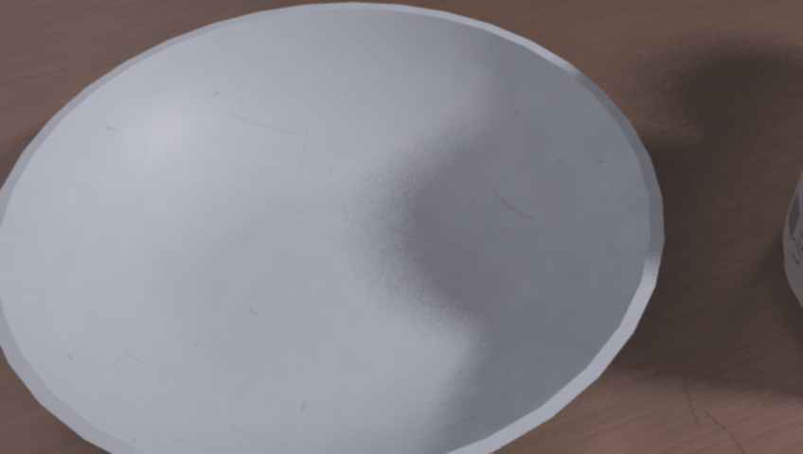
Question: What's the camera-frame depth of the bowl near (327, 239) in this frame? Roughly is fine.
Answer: 270 mm

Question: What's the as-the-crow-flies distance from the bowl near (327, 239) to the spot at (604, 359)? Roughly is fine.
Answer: 94 mm

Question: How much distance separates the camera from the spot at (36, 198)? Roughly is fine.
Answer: 247 mm

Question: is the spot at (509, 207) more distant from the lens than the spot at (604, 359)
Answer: yes

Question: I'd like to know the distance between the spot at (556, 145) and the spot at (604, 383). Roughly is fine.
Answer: 64 mm

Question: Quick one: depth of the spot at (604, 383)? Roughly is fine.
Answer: 241 mm

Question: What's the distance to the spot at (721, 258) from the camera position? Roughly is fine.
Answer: 266 mm

